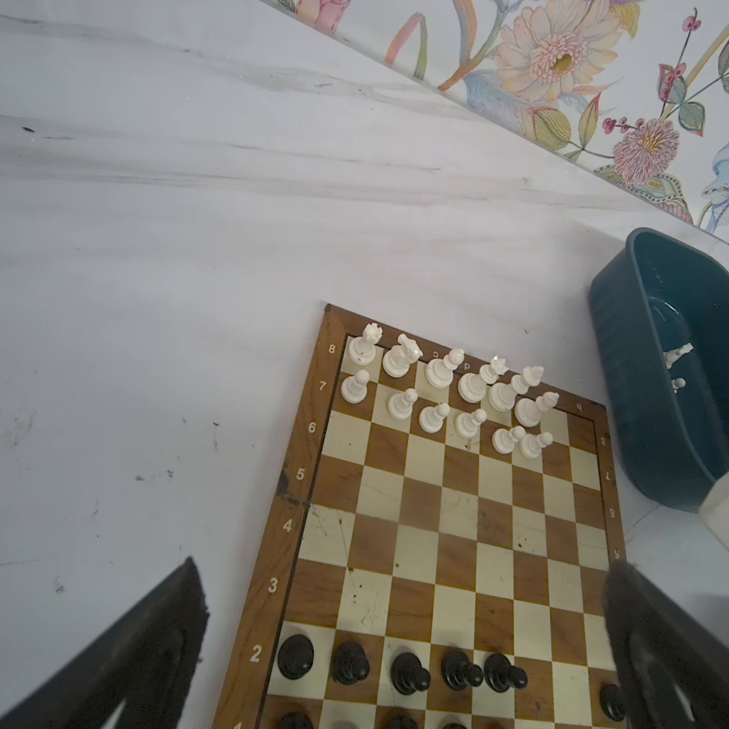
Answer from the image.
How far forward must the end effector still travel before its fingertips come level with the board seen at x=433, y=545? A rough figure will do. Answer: 10 cm
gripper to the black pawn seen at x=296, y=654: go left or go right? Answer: Left
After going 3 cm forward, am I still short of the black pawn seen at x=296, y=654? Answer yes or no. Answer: Yes
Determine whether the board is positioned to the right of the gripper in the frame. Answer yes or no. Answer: Yes
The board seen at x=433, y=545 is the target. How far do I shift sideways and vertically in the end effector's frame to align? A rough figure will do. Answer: Right 2 cm, down 11 cm
